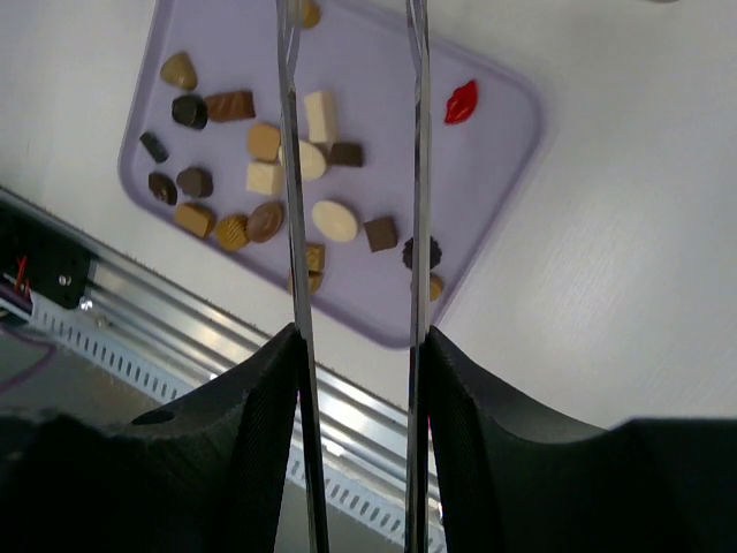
point 182,47 observed depth (centimeters): 35.6
depth to point 84,309 (centimeters): 45.6
camera-to-point 342,391 distance (centimeters): 40.0
